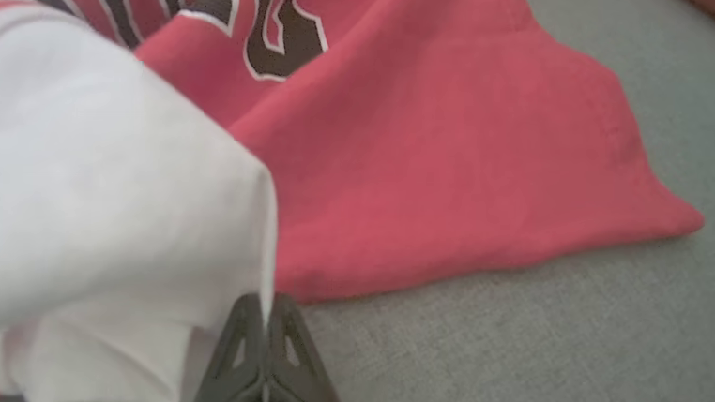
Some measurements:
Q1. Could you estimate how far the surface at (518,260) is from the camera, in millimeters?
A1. 160

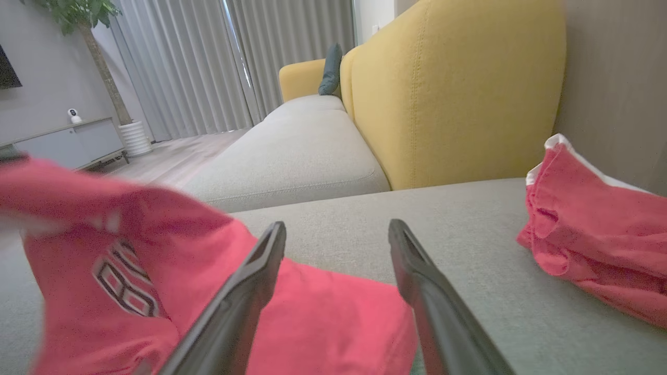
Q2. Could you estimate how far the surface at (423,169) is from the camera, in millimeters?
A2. 531

